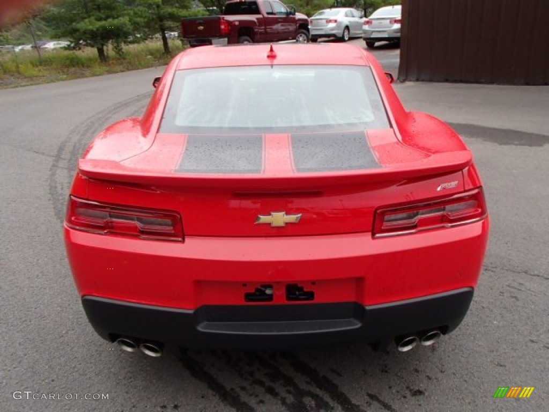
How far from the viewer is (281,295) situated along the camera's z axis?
199 cm

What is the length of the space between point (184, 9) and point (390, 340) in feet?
72.1

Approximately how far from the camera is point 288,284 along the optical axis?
1.97m

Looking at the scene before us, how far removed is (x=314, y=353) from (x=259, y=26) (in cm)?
1650

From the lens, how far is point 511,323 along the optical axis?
9.27ft

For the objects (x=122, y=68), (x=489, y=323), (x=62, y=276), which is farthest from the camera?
(x=122, y=68)

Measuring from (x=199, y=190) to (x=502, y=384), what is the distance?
178 centimetres

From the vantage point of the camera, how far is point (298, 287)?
199 cm

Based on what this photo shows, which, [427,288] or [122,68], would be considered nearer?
[427,288]

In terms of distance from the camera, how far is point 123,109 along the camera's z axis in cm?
986

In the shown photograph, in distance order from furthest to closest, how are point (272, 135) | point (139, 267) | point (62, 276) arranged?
point (62, 276) > point (272, 135) > point (139, 267)

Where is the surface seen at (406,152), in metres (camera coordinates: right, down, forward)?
(0.60, -0.24, 2.16)

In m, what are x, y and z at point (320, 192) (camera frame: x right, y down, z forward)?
(0.19, -0.06, 1.93)

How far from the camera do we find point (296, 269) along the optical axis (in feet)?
6.27

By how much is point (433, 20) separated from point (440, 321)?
10586 millimetres

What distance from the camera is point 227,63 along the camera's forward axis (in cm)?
304

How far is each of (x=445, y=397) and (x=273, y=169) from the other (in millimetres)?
1404

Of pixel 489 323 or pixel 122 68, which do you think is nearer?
pixel 489 323

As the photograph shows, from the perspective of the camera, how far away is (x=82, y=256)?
6.66 feet

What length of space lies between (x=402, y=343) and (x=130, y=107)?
911 centimetres

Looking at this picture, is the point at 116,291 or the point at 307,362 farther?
the point at 307,362

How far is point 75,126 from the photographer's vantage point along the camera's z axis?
27.5 feet

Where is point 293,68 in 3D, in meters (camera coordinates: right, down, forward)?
(0.12, -0.85, 2.94)
